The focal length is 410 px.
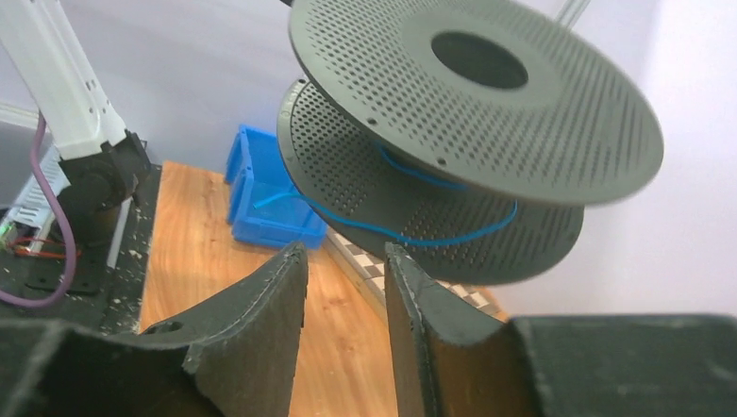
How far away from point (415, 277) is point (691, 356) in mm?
76

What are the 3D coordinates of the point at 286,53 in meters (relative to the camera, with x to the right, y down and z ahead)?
(-0.154, -0.291, 0.753)

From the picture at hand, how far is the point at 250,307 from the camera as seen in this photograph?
86 millimetres

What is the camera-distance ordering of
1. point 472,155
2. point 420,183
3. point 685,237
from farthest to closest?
point 685,237
point 420,183
point 472,155

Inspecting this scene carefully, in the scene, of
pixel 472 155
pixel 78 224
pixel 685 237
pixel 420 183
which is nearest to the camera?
pixel 472 155

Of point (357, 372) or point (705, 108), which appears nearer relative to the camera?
point (357, 372)

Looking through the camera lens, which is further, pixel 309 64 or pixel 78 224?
pixel 78 224

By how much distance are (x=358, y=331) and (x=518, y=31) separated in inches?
19.45

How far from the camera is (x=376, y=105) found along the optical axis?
0.16 meters

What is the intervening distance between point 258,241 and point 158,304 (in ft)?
0.64

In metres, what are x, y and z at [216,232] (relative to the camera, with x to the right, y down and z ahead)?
(-0.250, 0.039, 0.660)

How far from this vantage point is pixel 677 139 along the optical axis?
673mm

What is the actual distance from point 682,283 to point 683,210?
11.5cm

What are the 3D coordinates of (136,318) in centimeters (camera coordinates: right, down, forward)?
(-27.9, 13.2, 47.8)

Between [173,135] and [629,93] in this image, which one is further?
[173,135]

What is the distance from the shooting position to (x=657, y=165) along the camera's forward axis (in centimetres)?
18.1

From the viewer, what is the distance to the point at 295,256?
0.13 meters

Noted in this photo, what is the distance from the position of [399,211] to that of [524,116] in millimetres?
73

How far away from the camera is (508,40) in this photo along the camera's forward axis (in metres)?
0.23

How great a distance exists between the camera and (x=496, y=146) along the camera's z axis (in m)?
0.16

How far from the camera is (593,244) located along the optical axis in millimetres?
756

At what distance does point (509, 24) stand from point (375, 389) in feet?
1.55

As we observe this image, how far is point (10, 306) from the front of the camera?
0.41 metres
